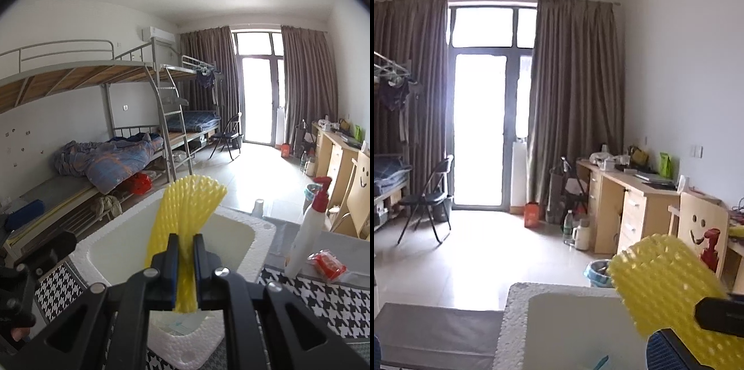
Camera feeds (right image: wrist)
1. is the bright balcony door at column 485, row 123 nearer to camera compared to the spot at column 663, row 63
no
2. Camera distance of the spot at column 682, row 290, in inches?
about 7.0in
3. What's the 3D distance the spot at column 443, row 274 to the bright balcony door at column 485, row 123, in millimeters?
about 2171mm
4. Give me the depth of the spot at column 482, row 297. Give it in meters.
about 1.924m
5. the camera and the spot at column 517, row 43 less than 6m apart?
yes
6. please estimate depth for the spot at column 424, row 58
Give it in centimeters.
about 338.6cm
